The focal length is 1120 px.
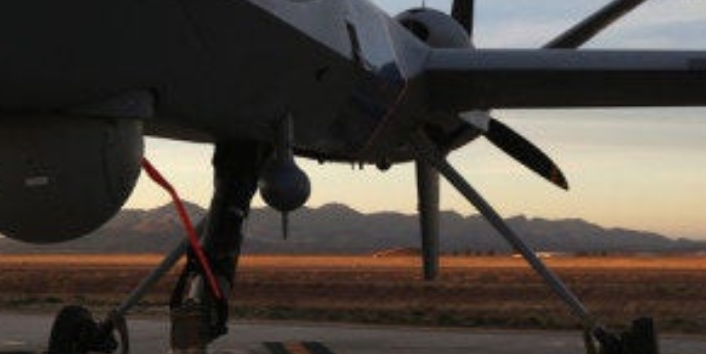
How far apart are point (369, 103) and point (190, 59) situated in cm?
329

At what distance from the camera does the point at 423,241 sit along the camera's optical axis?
1308 cm

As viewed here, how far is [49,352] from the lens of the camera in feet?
33.1

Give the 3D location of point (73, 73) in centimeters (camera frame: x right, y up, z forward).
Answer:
(-127, 47, 510)

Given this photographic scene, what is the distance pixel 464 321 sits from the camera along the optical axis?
57.7 ft

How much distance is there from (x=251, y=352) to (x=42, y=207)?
22.4ft

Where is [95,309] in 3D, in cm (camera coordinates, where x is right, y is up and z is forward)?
(-567, -290, 2502)

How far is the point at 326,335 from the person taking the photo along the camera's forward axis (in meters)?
14.5

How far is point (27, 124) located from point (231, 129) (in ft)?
5.99

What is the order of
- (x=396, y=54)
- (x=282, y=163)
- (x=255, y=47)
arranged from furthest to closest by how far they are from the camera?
(x=396, y=54) > (x=282, y=163) > (x=255, y=47)

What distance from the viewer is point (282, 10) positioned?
6.21 m

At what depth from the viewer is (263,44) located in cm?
613

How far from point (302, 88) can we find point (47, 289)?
94.9ft

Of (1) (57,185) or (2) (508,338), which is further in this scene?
(2) (508,338)

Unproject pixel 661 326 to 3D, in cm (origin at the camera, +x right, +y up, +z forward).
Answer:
(463, -223, 1686)

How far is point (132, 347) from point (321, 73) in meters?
6.54

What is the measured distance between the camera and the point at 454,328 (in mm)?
15792

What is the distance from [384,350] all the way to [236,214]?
444 centimetres

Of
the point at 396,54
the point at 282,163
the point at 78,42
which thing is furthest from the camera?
the point at 396,54

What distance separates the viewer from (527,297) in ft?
90.3

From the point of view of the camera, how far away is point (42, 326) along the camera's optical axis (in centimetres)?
1618

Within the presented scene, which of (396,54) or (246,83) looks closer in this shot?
(246,83)

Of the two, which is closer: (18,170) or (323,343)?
(18,170)
